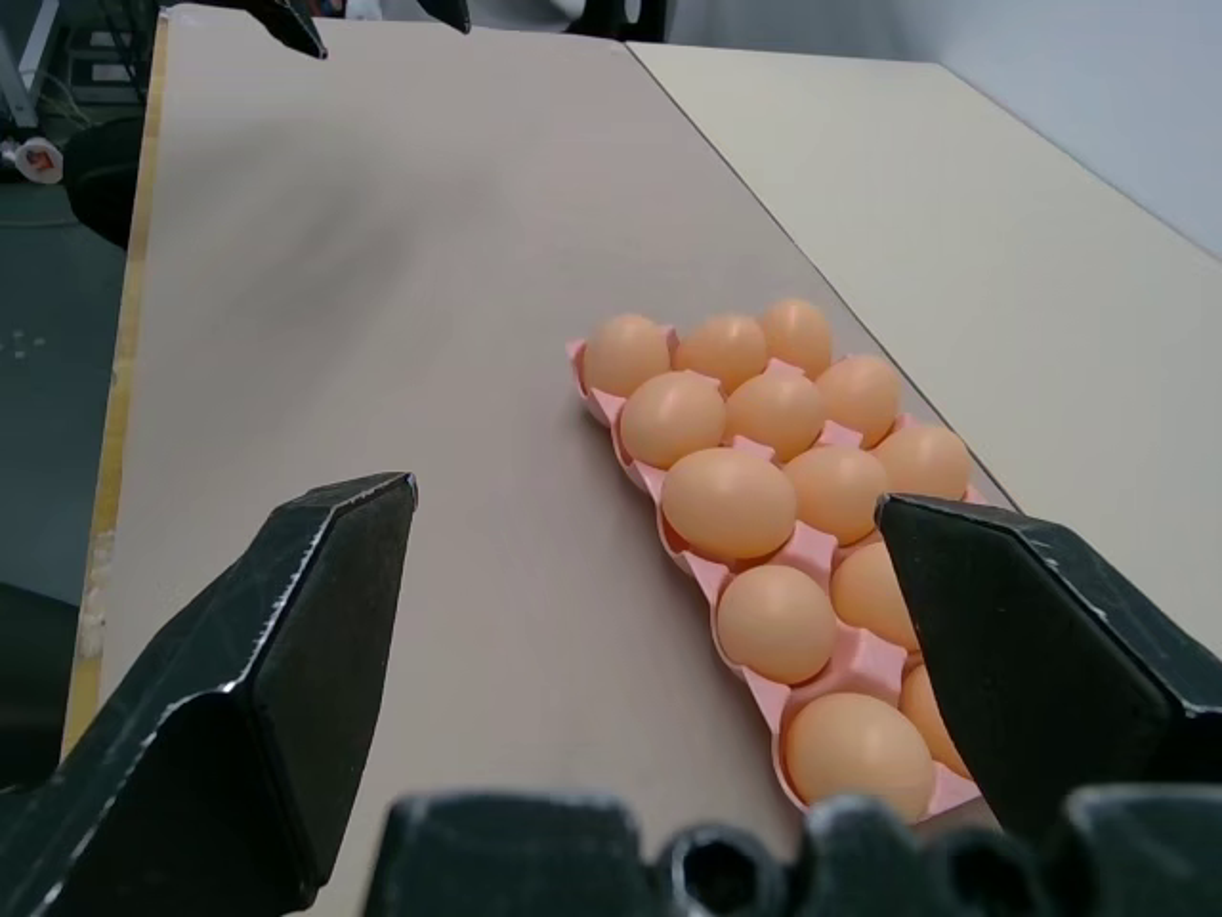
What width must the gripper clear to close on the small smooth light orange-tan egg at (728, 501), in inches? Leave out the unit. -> 1.8
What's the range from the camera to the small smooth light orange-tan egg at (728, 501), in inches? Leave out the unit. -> 10.2
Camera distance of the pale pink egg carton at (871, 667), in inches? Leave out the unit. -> 9.4
